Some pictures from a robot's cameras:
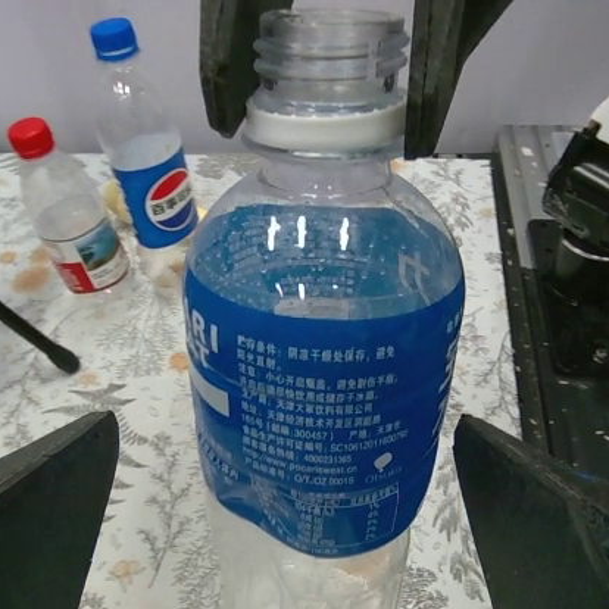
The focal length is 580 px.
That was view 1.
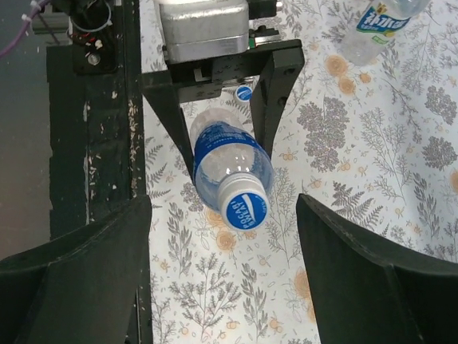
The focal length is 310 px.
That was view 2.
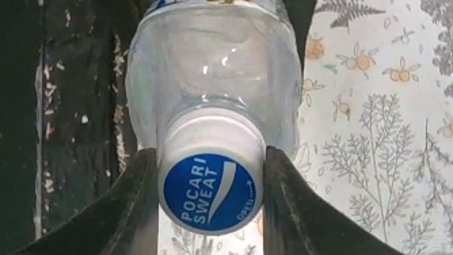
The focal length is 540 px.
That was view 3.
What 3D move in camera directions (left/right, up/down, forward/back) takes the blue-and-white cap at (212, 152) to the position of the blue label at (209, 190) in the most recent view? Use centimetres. 0.1cm left, then 1.0cm down, then 0.4cm forward.
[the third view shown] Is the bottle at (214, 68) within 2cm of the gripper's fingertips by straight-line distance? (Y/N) N.
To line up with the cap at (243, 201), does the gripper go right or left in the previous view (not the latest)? Right.
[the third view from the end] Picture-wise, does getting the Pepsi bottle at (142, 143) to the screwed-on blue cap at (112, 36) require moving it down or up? Up.
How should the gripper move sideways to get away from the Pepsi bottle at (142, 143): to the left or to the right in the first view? Right.
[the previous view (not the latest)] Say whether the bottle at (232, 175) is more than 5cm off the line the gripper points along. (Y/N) N.
